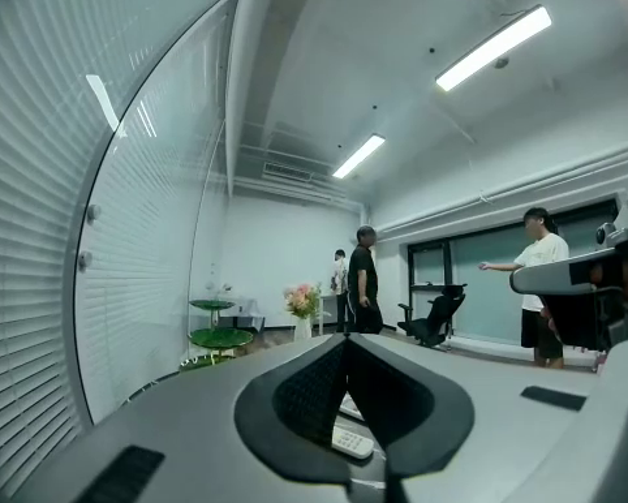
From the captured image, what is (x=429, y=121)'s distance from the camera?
7.425ft

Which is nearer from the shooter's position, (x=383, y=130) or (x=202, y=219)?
(x=202, y=219)

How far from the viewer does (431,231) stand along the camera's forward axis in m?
2.897

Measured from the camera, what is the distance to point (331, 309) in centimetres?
422.7

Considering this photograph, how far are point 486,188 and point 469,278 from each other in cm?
144.2

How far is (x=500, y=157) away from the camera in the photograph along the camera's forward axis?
178.4cm

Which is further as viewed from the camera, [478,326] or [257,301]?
[257,301]

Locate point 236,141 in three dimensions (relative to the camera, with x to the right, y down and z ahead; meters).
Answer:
(-1.170, -1.580, 2.602)

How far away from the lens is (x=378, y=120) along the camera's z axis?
250.7 centimetres

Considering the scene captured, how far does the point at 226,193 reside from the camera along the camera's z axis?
2813 mm

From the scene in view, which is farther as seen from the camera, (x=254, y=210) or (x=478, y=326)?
(x=254, y=210)

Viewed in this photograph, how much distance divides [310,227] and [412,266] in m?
2.312

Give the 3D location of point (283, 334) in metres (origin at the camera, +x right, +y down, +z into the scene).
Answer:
(-0.609, 1.584, 3.680)

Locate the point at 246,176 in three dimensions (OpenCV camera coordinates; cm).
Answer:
(-130.4, -140.8, 358.7)

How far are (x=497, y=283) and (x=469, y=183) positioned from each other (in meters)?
1.569

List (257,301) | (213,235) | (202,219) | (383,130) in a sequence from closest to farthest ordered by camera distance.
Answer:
(202,219)
(213,235)
(383,130)
(257,301)

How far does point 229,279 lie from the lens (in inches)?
139.74

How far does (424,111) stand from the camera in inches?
83.12

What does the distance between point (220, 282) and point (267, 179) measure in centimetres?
207.0

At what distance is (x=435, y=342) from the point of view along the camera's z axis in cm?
194.7

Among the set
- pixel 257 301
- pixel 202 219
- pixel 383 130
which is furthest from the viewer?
pixel 257 301

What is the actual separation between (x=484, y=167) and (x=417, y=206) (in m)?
1.313

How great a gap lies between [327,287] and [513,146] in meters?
4.154
